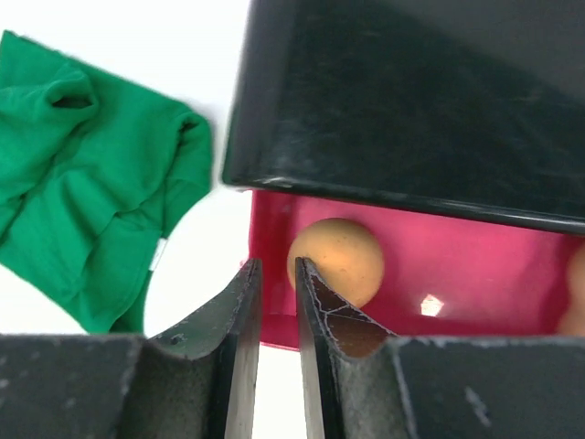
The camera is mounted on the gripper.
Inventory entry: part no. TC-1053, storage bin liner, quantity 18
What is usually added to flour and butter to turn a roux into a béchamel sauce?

Milk

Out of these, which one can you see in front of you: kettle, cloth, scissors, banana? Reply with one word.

Cloth

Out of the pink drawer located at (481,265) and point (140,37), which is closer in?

pink drawer located at (481,265)

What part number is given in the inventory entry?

TC-1053

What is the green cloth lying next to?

A round white object

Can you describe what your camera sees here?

A pinkish-red open container holds a rounded tan item, with a large glossy black object covering part of it. A crumpled green cloth and a round white object lie to the left on a white surface. Dark gripper fingers reach in from the bottom of the view.

